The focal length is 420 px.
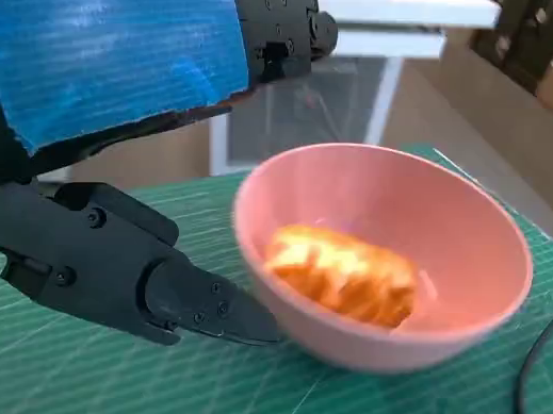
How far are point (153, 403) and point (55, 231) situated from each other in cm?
23.0

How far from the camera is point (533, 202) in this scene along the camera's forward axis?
69.94 inches

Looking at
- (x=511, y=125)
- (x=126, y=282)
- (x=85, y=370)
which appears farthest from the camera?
(x=511, y=125)

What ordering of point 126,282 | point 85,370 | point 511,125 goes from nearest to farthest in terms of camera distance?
point 126,282
point 85,370
point 511,125

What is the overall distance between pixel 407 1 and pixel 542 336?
942 mm

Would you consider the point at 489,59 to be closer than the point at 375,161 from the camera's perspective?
No

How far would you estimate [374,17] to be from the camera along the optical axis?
1.07m

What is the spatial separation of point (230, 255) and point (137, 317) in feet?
0.95

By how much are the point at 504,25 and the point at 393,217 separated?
3.19 meters

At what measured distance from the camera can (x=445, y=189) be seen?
34.3 centimetres

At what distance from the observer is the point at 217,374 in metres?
0.29

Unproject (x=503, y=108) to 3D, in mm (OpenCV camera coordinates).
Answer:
(1320, -577, 2486)

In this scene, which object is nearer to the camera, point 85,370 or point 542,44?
point 85,370

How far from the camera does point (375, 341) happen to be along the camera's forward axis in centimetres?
21.3

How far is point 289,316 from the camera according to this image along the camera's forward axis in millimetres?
236

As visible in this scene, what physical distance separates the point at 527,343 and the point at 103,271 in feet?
1.18

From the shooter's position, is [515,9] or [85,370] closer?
[85,370]

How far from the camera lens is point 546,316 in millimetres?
362

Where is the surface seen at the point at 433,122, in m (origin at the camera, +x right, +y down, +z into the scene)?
(0.828, -0.445, 2.252)

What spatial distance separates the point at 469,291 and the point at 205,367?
7.81 inches

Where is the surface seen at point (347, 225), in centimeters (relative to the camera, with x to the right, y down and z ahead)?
(6.3, 1.6, 37.6)

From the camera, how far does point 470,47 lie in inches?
128.23

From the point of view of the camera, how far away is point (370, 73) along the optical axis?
1.56 meters
